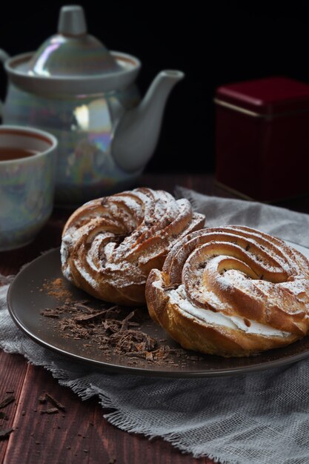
Is the teapot lid at x=72, y=50 nearer to the camera than the whipped cream filling at x=221, y=317, or the other way round?
The whipped cream filling is closest.

Is the braided pastry at x=123, y=242 nearer to the camera than the teapot spout, or the other way round?
The braided pastry is closest.

Is pixel x=43, y=12 nearer to the camera than pixel x=196, y=292, or the other way round?
Pixel x=196, y=292 is closest.

Checking: how far is pixel x=62, y=136 from my camera right now?
Pixel x=62, y=136 sits about 92.4 cm away.

Work out how far pixel x=14, y=167 is from the camera's viewpoint.
Close to 84.3 cm.

What distance is there between the whipped cream filling at x=221, y=317 and pixel x=43, y=12?
That's roughly 48.6 cm.

Measure the straight-line distance from the teapot spout at x=143, y=124 to the teapot lid at x=72, y=50.
It's about 8.5 cm.

